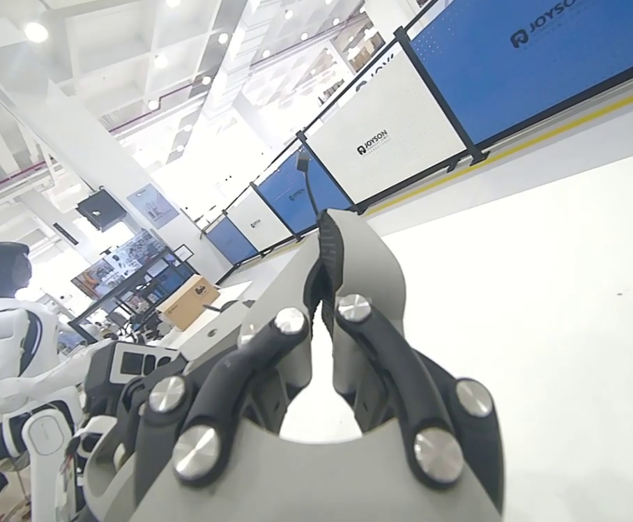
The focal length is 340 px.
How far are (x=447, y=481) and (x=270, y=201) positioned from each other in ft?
12.383

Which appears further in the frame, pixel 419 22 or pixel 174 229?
pixel 174 229

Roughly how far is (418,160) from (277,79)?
584.5 centimetres

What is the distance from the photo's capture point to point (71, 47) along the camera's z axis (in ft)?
14.855

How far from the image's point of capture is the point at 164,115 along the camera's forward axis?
6.478 meters

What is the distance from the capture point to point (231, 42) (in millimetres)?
6212

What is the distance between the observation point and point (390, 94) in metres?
2.196

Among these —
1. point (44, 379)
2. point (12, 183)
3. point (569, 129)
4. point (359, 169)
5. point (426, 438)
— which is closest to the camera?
point (426, 438)

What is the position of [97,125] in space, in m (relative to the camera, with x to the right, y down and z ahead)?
(-2.903, -1.852, 4.175)

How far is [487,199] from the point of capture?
169.2 centimetres

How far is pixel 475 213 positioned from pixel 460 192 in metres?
1.679

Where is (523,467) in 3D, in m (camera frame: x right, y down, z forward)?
(0.133, 0.130, 0.204)

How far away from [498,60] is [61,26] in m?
5.591

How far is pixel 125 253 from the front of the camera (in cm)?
393.7

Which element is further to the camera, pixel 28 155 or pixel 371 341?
pixel 28 155

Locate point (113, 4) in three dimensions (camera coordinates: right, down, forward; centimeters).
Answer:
(-274.9, -351.7, 409.6)

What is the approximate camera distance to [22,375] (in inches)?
45.52

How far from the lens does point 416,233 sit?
1.874ft

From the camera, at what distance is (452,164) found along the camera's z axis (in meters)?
2.274

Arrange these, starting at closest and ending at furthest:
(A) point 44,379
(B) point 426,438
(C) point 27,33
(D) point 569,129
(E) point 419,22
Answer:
(B) point 426,438, (A) point 44,379, (D) point 569,129, (E) point 419,22, (C) point 27,33

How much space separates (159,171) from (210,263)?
3.062 meters

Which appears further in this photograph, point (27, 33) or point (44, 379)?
point (27, 33)

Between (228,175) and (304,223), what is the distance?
3866 mm
